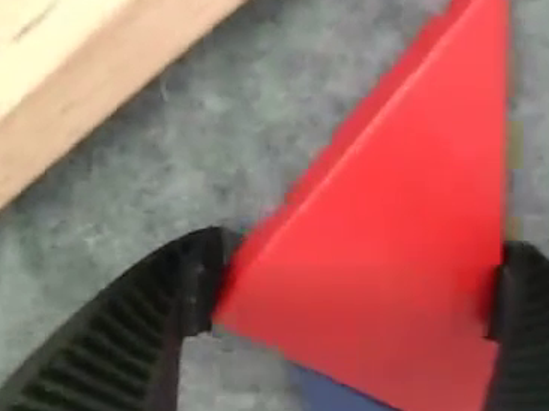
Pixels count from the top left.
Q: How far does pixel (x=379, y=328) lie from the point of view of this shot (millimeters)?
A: 123
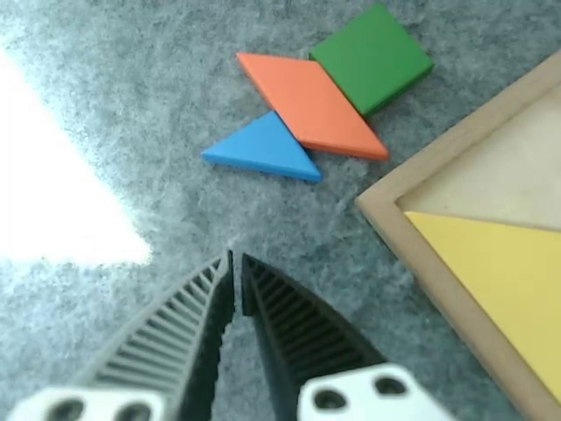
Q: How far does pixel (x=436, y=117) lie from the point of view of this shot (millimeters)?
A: 148
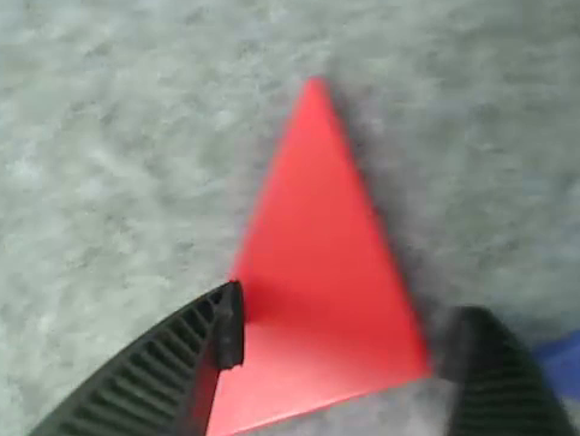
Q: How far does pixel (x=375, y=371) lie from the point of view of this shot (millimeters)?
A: 123
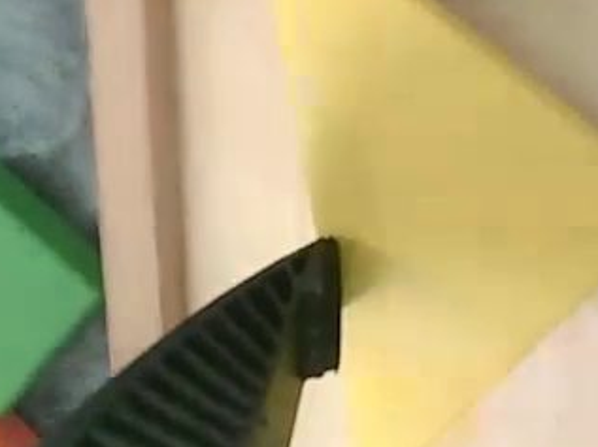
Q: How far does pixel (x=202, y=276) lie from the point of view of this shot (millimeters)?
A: 161
